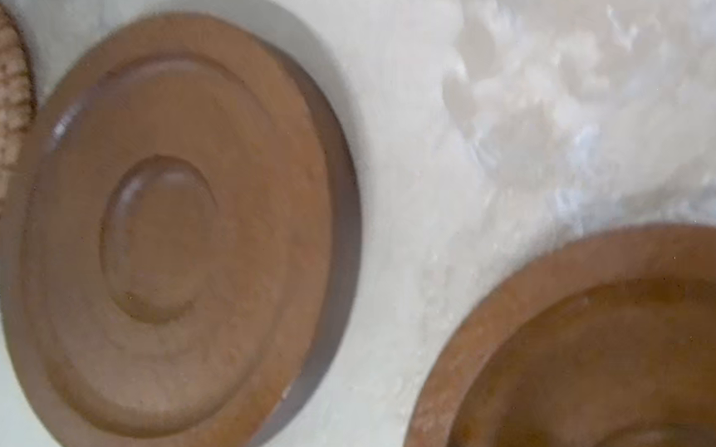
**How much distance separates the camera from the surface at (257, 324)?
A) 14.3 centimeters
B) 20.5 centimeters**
A

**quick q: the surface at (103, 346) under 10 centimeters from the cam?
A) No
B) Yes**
A

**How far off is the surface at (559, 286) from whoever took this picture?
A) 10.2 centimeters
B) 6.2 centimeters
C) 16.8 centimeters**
A

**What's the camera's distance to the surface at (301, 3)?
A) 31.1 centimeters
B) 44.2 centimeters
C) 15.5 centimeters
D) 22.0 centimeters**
C

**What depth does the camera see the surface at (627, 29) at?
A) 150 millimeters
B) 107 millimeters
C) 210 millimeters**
B

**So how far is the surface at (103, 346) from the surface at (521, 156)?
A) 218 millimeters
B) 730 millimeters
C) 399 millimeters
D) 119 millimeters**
D

